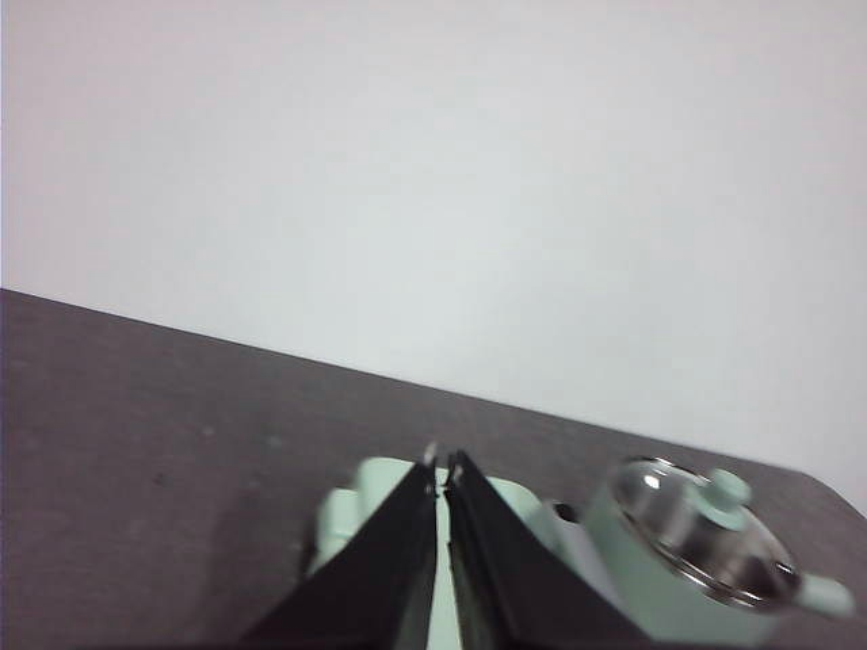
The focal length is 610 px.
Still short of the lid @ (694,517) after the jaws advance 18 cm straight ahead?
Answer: Yes
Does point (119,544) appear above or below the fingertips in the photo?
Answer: Below
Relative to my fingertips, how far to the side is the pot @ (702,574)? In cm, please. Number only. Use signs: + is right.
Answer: 17.2
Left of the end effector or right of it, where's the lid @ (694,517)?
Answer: right
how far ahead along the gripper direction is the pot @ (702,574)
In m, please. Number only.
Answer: 0.225
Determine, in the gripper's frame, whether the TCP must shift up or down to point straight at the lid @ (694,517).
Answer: down
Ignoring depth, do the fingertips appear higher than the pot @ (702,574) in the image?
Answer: Yes
